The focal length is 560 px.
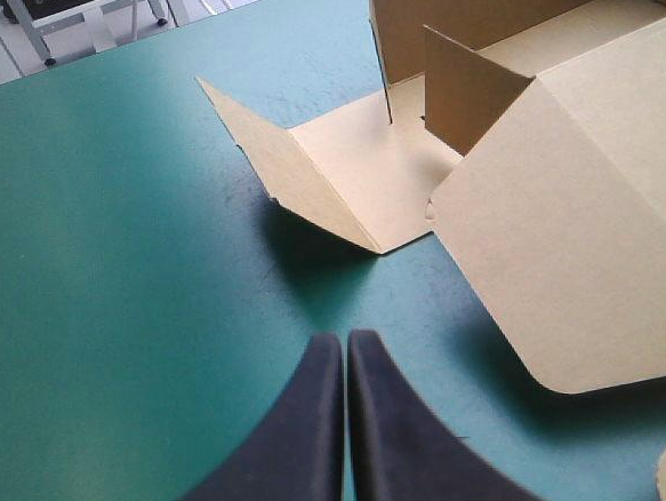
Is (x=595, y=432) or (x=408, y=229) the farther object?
(x=408, y=229)

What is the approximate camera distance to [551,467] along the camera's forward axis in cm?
27.4

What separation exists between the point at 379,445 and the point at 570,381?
0.228 m

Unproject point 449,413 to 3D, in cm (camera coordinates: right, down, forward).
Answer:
(6.1, 8.5, 30.1)

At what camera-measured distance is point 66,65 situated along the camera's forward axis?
0.675m

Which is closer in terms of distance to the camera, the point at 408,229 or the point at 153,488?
the point at 153,488

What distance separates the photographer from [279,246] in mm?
407

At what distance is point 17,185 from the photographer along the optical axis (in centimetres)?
51.7

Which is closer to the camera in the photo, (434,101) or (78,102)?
(434,101)

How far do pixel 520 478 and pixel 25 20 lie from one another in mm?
2729

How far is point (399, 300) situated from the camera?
35.6 cm

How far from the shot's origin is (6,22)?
2.755 m

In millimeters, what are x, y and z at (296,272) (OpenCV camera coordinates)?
(-25, 15, 387)

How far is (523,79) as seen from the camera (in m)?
0.330

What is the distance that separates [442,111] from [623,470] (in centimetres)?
25.8

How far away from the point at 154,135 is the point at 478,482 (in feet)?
1.720

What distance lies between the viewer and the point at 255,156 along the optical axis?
1.152 feet

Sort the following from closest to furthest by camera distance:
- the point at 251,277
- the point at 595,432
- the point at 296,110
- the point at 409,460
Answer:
the point at 409,460 → the point at 595,432 → the point at 251,277 → the point at 296,110

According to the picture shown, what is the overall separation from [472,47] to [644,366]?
359mm

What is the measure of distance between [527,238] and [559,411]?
8.9 cm

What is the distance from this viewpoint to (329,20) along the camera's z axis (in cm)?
64.2

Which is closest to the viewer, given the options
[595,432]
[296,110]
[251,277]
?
[595,432]

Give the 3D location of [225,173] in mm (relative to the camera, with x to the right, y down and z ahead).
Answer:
(-91, -66, 477)
